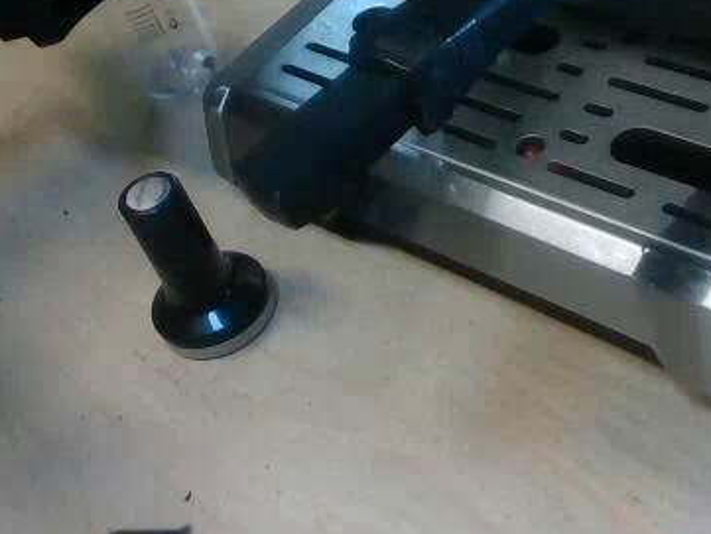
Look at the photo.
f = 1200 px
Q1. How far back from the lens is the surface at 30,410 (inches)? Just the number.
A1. 19.8

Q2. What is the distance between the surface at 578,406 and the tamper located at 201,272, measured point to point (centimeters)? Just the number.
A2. 15.8

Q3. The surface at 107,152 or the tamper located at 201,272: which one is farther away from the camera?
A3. surface at 107,152

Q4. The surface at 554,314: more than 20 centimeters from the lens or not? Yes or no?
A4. Yes

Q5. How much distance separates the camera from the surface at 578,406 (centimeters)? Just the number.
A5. 42.4

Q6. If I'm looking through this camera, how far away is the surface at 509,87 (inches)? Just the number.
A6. 18.4

